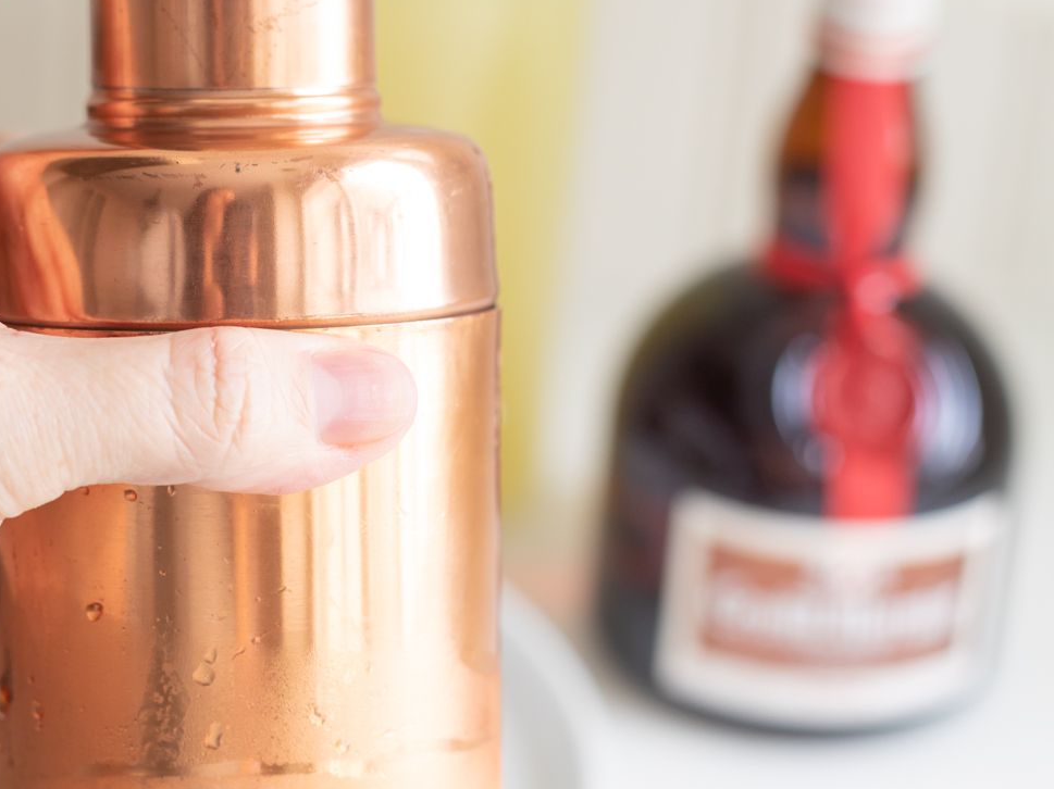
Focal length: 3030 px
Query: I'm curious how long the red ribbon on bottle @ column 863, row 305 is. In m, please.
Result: Estimated 0.113 meters.
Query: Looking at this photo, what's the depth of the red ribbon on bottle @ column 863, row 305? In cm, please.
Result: Looks like 78.5 centimeters.
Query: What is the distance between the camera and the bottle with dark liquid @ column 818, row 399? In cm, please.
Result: Roughly 77.9 centimeters.
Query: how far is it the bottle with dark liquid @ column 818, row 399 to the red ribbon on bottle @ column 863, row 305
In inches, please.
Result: About 1.1 inches.
